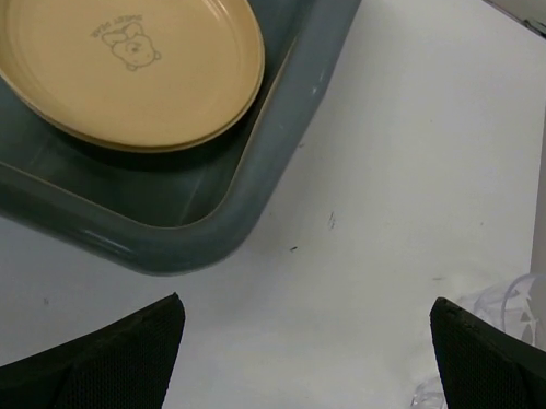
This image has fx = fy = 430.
Does the yellow-tan plate seen at (139, 71) appear somewhere other than right of the photo's centre?
yes
Left or right: which direction should I push the tray seen at (171, 211) to widen its gap from the photo's centre line?
left
